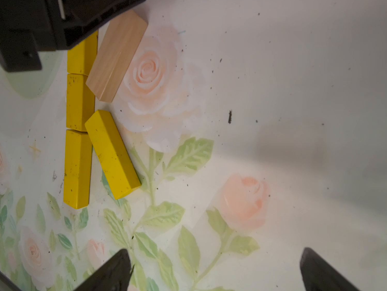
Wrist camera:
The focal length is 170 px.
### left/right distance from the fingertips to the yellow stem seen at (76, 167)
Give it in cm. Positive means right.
-17.3

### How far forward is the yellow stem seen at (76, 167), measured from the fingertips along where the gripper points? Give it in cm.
12.4

